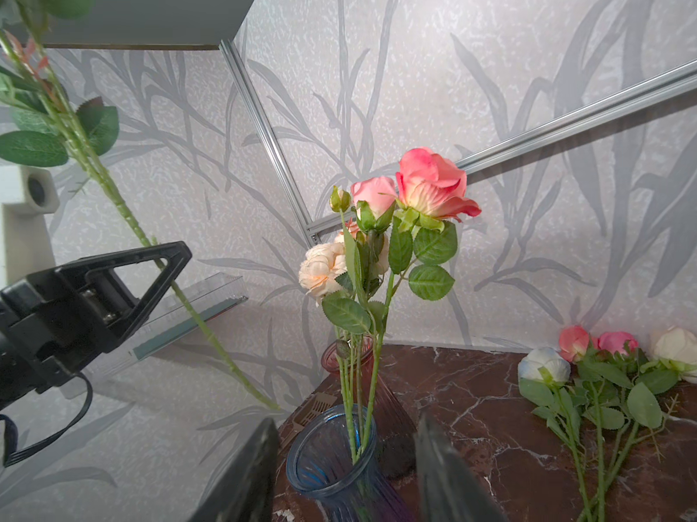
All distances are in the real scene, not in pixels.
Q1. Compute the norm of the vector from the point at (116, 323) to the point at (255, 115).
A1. 81.2 cm

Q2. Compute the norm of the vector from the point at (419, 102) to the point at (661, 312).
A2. 53.9 cm

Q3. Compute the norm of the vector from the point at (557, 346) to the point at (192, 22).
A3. 109.8 cm

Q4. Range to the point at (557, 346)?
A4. 61.2 cm

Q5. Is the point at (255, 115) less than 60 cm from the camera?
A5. no

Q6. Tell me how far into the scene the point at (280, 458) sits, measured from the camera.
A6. 63.8 cm

